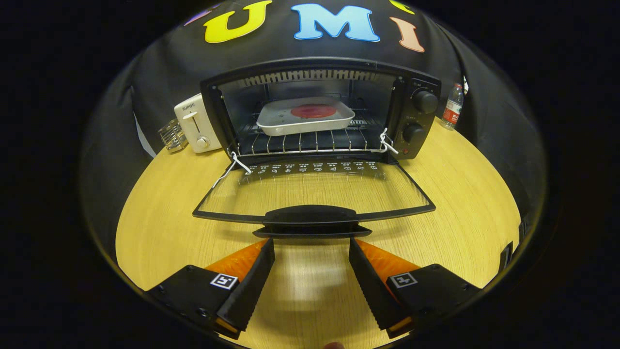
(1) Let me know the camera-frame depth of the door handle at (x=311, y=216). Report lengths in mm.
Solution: ~145 mm
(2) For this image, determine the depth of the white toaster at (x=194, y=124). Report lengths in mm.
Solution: ~246 mm
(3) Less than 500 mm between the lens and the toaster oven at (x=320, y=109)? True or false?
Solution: true
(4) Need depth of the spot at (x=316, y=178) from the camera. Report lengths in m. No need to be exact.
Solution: ~0.23 m
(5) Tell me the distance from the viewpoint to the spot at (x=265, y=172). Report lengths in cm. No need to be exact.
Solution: ~24 cm
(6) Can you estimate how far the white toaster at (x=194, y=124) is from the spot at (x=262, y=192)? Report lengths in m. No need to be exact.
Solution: ~0.24 m
